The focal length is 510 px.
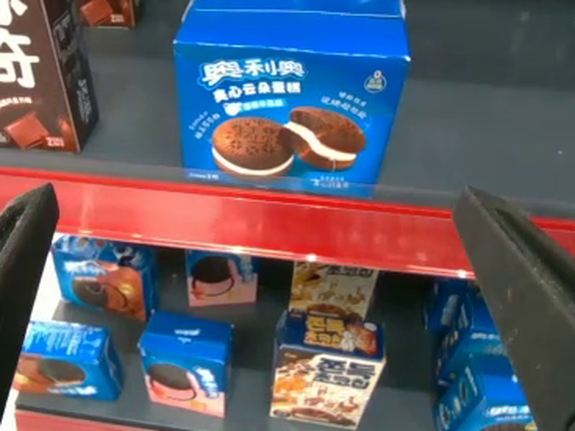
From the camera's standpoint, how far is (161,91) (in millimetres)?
371

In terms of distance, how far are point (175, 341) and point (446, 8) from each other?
42.4 cm

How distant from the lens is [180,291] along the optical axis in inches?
27.71

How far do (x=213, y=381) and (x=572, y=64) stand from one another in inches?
17.56

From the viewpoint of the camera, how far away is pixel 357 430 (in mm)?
613

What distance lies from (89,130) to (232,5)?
0.13 meters

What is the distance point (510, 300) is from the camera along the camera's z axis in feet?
0.35

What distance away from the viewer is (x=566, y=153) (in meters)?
0.35

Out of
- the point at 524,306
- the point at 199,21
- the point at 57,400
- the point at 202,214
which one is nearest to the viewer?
the point at 524,306

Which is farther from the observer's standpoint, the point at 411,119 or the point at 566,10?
the point at 566,10

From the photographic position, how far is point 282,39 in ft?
0.82

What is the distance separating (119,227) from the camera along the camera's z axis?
0.32 meters

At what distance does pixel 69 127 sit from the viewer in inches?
12.05

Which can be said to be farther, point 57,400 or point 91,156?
point 57,400

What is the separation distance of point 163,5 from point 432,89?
0.820 ft

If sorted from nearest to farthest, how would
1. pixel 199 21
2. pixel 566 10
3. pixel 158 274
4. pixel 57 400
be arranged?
pixel 199 21
pixel 566 10
pixel 57 400
pixel 158 274

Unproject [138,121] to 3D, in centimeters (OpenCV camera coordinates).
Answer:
(-10.3, -6.6, 34.5)

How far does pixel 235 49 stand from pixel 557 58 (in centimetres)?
29.9

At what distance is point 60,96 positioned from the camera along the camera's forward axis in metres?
0.29

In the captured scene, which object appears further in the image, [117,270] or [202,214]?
[117,270]

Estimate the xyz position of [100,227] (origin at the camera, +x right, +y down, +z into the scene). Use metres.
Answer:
(-0.122, 0.007, 0.323)

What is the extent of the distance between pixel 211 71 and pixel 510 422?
0.49 m

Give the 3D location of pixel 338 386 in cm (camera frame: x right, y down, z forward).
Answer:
(5.4, 18.5, 56.3)
